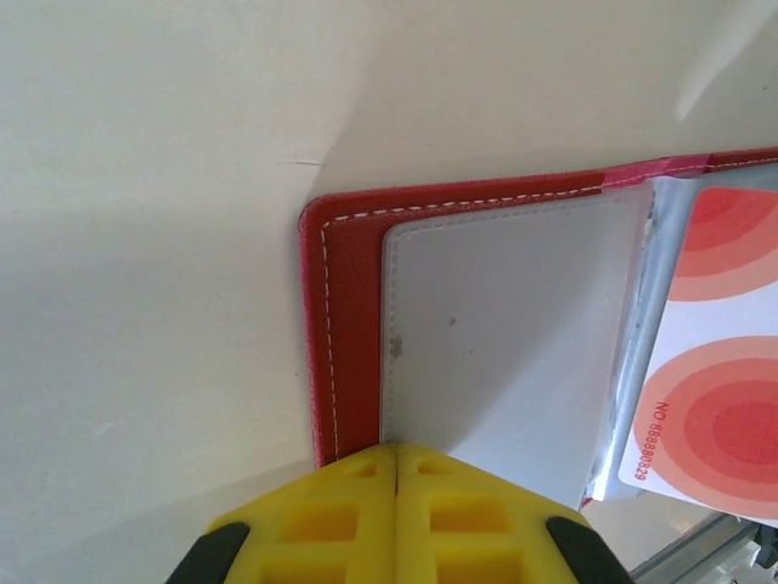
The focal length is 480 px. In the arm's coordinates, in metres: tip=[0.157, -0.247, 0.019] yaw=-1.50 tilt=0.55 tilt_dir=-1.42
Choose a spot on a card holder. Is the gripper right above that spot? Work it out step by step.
Card holder: pixel (347, 304)
Spot straight below the gripper: (388, 458)
Offset right in the image ≈ -0.007 m
Offset up in the image ≈ 0.037 m
Image right, in the arm's axes = (cos(yaw), sin(yaw)) = (cos(-1.50), sin(-1.50)) = (0.071, -0.997)
Image up, in the arm's axes = (-sin(yaw), cos(yaw)) = (0.997, 0.071)
Move = offset right * image right + offset up * image up = -0.007 * (0.071, -0.997) + 0.037 * (0.997, 0.071) = (0.036, 0.010) m
Goal = tip + move = (0.157, -0.247) + (0.036, 0.010) = (0.193, -0.237) m
Distance to move = sqrt(0.036^2 + 0.010^2) = 0.037 m
Lined up (within 0.02 m)? 0.037 >= 0.02, so no
